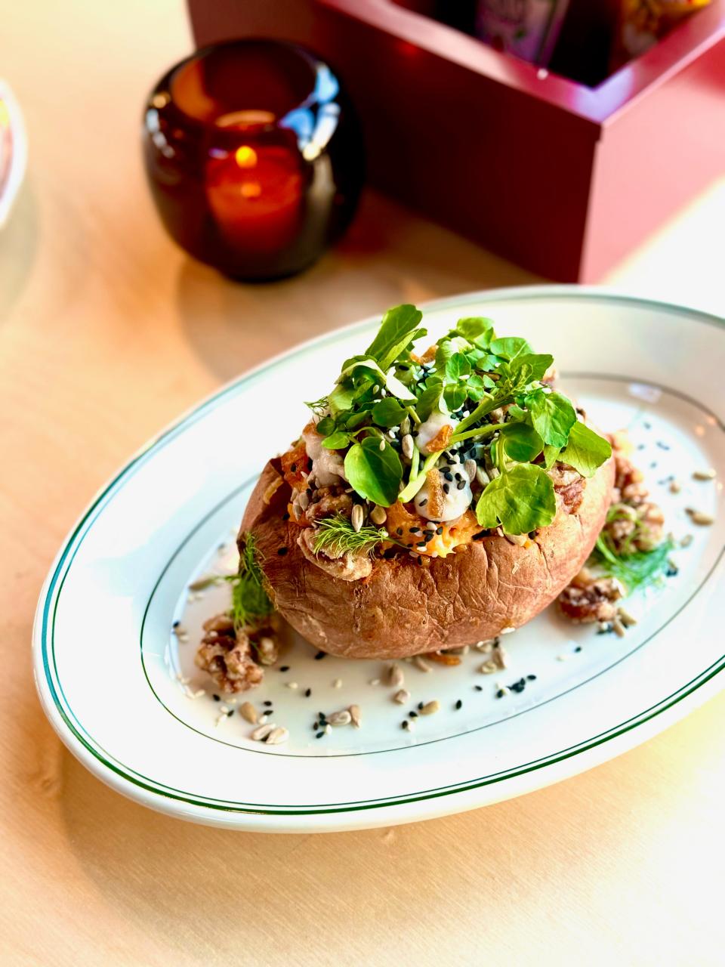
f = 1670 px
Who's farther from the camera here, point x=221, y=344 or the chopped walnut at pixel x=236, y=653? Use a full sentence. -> Given point x=221, y=344 and the chopped walnut at pixel x=236, y=653, the farther one from the lens is point x=221, y=344.
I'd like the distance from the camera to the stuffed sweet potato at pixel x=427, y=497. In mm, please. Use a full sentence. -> The stuffed sweet potato at pixel x=427, y=497 has a depth from the camera of 486 mm.
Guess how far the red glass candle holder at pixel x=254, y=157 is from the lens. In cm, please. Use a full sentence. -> The z-distance from the camera to the red glass candle holder at pixel x=254, y=157 is 60.6 cm.
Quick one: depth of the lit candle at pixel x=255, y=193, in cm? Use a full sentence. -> Looking through the camera, the lit candle at pixel x=255, y=193 is about 61.5 cm away.
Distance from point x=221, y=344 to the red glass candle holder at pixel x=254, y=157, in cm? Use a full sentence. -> Taking depth into account, the red glass candle holder at pixel x=254, y=157 and point x=221, y=344 are 8.1 cm apart.
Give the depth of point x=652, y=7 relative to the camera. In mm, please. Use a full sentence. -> The distance from the camera to point x=652, y=7 is 628 mm.
